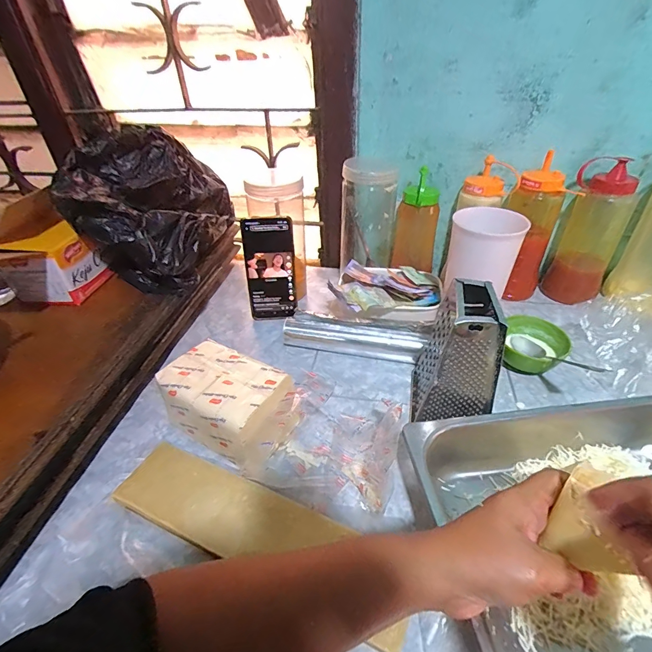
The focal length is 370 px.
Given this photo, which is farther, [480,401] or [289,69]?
[289,69]

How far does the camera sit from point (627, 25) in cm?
47.1

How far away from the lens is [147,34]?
0.62 m

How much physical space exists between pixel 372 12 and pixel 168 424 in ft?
2.01

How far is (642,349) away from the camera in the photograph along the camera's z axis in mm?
473

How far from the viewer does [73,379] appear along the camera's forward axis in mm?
408

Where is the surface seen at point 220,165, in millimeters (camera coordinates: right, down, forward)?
(-214, -325, 746)

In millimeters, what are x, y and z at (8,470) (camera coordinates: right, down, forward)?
(-282, 128, 326)

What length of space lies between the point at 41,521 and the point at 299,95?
0.70 metres

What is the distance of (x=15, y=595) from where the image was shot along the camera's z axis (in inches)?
11.78

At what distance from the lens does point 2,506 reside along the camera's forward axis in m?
0.31

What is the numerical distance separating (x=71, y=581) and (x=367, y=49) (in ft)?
2.33

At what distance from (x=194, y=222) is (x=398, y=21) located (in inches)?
15.89

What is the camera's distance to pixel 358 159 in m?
0.62

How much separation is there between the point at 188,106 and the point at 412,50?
38.4 cm

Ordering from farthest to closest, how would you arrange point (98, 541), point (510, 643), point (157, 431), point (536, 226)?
point (536, 226) > point (157, 431) > point (98, 541) > point (510, 643)

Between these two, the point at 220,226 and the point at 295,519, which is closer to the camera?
the point at 295,519

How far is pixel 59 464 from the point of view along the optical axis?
36.5cm

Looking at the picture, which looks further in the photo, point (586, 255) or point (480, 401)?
point (586, 255)

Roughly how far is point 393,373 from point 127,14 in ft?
2.57

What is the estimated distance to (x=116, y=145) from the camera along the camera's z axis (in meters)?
0.55

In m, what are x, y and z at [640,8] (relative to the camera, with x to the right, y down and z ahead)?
(0.393, -0.396, 0.458)

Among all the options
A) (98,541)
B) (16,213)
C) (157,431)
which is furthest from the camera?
(16,213)
